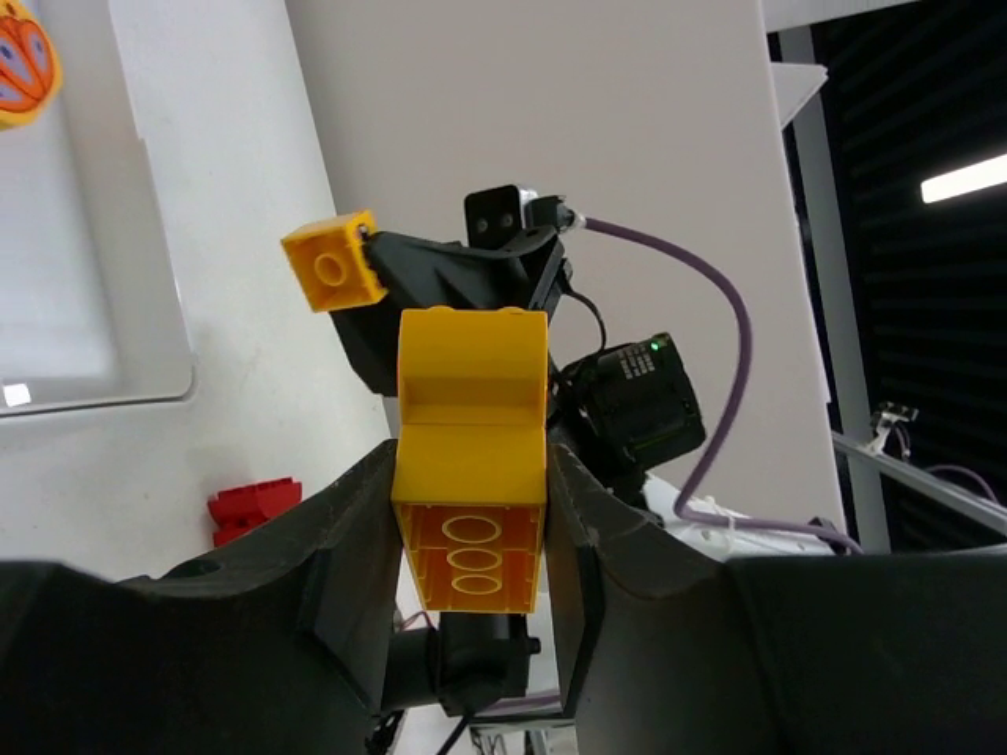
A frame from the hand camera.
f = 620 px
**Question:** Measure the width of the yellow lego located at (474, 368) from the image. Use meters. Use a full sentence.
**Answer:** The width across the yellow lego located at (474, 368) works out to 0.032 m.

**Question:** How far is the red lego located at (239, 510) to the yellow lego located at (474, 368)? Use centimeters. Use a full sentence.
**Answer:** The distance of the red lego located at (239, 510) from the yellow lego located at (474, 368) is about 28.7 cm.

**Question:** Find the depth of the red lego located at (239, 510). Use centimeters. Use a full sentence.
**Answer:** The red lego located at (239, 510) lies at roughly 36.3 cm from the camera.

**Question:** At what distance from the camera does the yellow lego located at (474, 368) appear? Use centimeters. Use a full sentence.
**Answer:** The camera is separated from the yellow lego located at (474, 368) by 13.2 cm.

